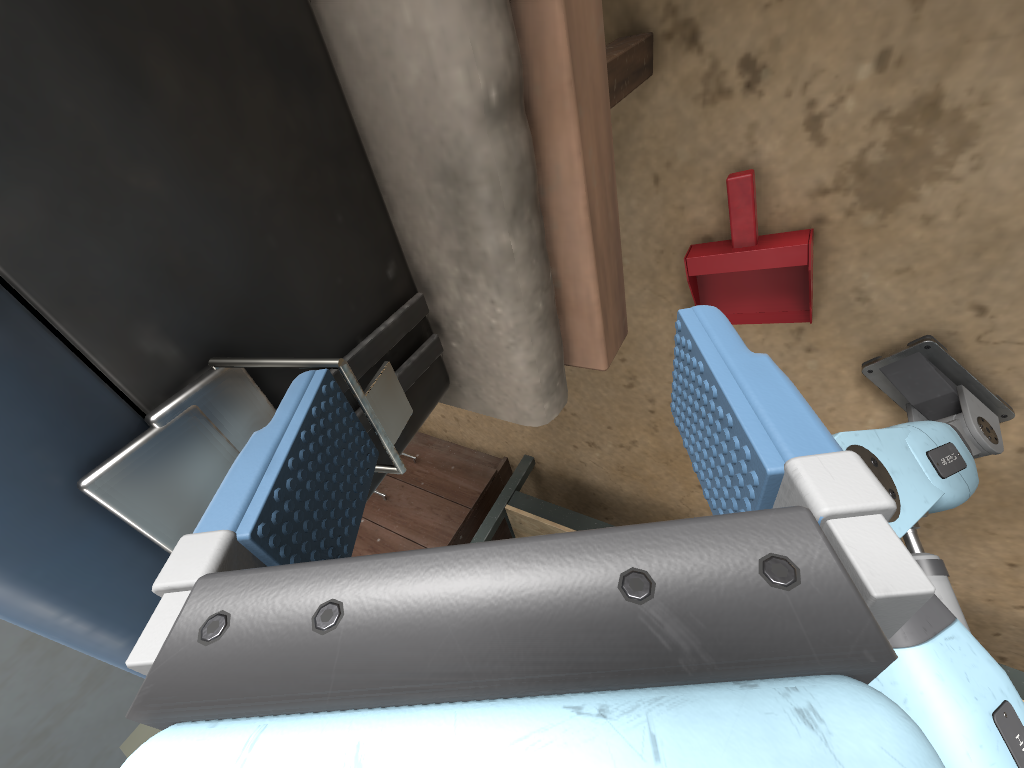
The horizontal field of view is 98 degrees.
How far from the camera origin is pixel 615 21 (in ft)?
2.40

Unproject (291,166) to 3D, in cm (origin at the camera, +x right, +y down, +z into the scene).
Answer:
(-7.7, -7.6, 15.5)

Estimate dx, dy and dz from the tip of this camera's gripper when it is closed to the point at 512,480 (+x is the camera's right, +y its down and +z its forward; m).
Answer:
(0.003, 0.367, 1.568)

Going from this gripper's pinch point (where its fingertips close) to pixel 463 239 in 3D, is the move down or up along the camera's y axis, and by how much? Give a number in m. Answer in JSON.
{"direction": "up", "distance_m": 0.064}

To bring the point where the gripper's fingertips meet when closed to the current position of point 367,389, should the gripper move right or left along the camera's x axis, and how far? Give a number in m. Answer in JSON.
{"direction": "left", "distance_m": 0.043}

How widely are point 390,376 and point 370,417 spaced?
0.02 m

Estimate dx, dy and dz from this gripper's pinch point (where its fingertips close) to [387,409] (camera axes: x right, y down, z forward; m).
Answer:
(-0.040, 0.006, 0.013)

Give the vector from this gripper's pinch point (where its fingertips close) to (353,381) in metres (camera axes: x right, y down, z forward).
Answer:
(-0.045, -0.003, -0.003)

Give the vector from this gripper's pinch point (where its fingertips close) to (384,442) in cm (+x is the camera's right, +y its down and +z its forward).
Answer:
(-4.1, 1.7, 1.4)

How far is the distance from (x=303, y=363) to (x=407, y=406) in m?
0.04

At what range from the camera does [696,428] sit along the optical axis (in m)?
0.11

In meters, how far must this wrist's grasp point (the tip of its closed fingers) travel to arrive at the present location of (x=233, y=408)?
0.09

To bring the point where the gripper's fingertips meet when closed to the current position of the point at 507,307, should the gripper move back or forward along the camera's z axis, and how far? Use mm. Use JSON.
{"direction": "forward", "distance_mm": 76}

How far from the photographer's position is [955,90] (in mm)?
604

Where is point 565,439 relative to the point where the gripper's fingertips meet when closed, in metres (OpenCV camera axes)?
(0.192, 0.196, 1.451)

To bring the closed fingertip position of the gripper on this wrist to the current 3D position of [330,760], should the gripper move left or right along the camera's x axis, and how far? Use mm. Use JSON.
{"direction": "left", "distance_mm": 19}

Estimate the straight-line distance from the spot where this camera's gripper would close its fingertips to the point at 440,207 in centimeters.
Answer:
9.7

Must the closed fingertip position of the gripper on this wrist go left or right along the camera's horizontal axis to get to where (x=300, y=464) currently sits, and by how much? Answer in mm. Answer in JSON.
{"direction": "left", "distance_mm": 49}

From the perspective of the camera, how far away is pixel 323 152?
165mm
